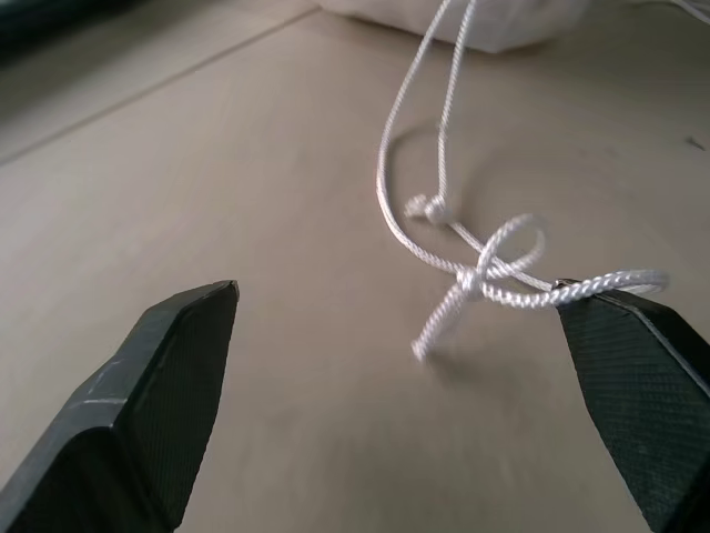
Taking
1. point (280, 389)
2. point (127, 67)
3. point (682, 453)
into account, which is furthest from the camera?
point (127, 67)

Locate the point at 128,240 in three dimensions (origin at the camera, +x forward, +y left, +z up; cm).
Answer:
(14.4, 7.4, 0.9)

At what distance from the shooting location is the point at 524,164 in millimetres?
171

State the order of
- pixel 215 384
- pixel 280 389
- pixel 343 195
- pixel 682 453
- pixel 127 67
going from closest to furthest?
1. pixel 682 453
2. pixel 215 384
3. pixel 280 389
4. pixel 343 195
5. pixel 127 67

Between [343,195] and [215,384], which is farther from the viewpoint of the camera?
[343,195]

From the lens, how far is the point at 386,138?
181 millimetres

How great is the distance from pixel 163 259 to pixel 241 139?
6.7cm

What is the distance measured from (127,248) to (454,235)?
0.356 feet

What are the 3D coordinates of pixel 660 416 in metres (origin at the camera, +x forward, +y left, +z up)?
(0.066, -0.047, -0.023)

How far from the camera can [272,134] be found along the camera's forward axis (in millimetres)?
183

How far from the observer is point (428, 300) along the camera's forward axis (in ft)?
0.429

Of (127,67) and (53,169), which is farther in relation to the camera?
(127,67)

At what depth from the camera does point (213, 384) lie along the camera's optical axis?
0.270ft

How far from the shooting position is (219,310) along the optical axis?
8.9cm

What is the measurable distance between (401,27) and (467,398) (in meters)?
0.208

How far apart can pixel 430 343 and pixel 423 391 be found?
0.54 inches

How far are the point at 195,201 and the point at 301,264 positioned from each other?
0.049m

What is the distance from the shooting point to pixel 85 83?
0.670 ft

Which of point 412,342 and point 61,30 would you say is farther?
point 61,30

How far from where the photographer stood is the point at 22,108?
0.618ft

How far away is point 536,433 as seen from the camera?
0.343ft

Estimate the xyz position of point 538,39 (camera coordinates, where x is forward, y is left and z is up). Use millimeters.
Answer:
(227, -99, 121)

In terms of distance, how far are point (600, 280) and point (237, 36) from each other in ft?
0.773
